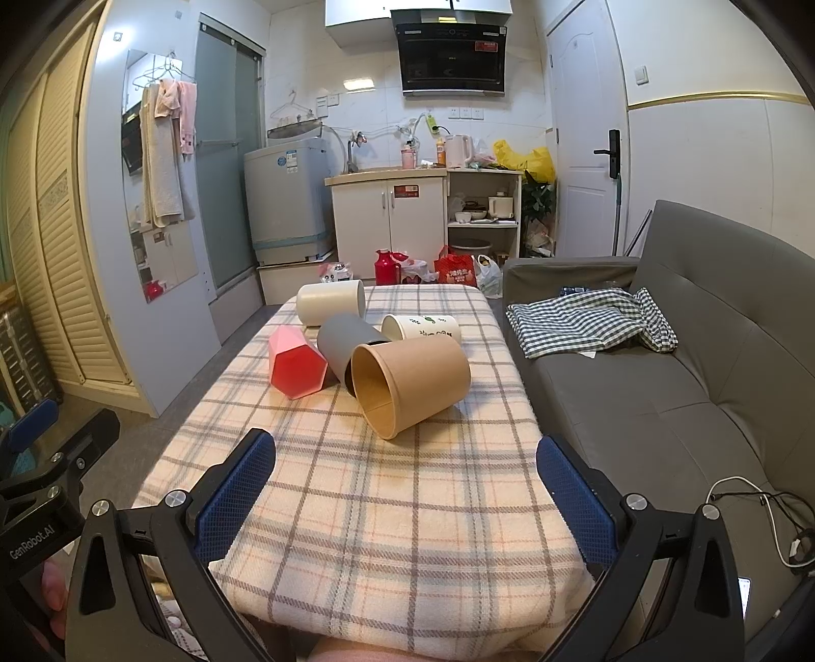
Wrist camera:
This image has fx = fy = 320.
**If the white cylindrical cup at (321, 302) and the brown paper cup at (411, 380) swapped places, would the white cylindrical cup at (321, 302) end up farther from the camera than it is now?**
no

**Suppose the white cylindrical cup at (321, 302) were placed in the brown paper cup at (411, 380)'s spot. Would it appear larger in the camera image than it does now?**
yes

